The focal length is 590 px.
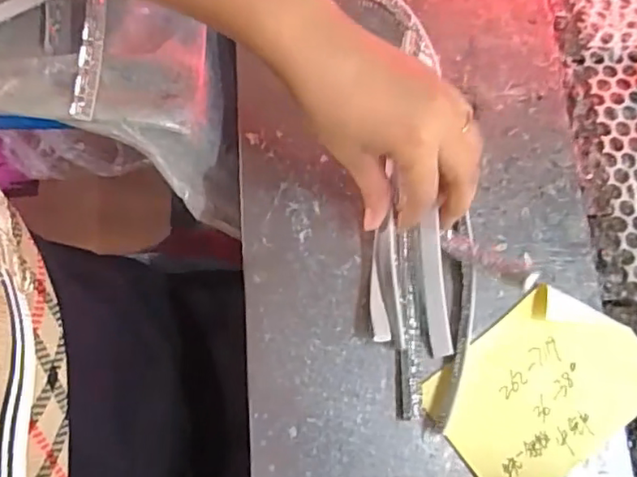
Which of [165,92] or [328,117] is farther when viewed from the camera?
[165,92]

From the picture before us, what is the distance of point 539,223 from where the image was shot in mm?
399

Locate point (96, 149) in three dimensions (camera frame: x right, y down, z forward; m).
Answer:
(-0.270, -0.106, 0.735)

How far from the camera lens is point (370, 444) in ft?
1.15

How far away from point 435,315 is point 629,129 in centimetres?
22.3

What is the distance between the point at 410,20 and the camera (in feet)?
1.45

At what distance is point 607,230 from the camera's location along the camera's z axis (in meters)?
0.42

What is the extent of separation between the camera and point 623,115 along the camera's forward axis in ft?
1.48

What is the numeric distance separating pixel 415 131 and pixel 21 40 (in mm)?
336

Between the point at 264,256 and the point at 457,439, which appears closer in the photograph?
the point at 457,439

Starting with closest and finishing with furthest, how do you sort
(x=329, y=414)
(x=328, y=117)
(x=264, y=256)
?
1. (x=328, y=117)
2. (x=329, y=414)
3. (x=264, y=256)

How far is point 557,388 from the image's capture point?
35.9 centimetres

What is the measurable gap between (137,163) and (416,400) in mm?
514

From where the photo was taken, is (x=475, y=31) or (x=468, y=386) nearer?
(x=468, y=386)

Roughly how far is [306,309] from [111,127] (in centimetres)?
18.5

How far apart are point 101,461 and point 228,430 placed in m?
0.18

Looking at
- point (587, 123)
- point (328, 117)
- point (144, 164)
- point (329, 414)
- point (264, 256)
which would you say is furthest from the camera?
point (144, 164)

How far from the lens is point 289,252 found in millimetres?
394

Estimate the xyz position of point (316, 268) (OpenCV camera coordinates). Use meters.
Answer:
(-0.001, 0.020, 0.388)

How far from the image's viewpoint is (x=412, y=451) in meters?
0.35

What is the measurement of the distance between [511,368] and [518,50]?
9.30 inches

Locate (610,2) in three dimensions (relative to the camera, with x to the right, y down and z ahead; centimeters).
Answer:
(23.5, -18.8, 48.7)

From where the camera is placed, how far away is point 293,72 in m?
0.31
